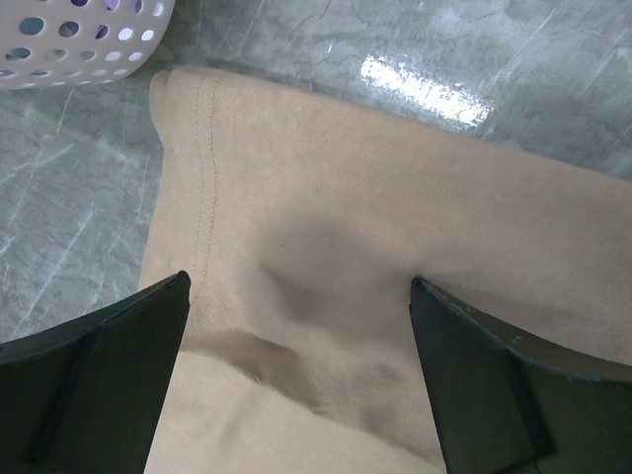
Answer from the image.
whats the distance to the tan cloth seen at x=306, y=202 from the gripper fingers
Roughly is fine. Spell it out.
Thirty-five millimetres

